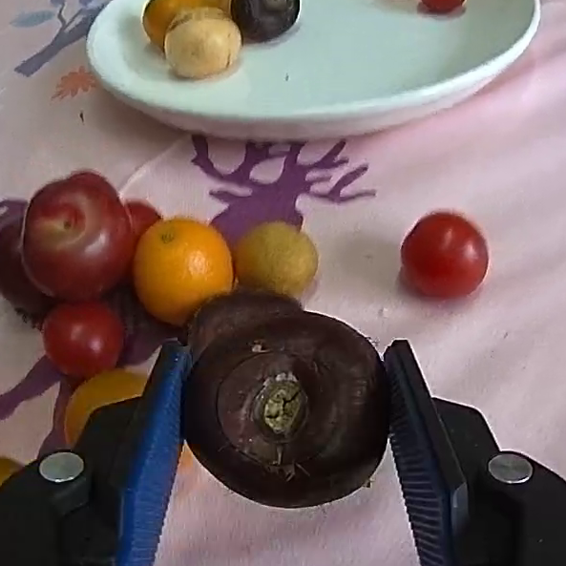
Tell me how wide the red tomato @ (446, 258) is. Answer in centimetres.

3

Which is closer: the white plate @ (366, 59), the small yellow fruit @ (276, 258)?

small yellow fruit

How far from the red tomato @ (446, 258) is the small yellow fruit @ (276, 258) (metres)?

0.06

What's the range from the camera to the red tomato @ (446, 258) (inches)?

7

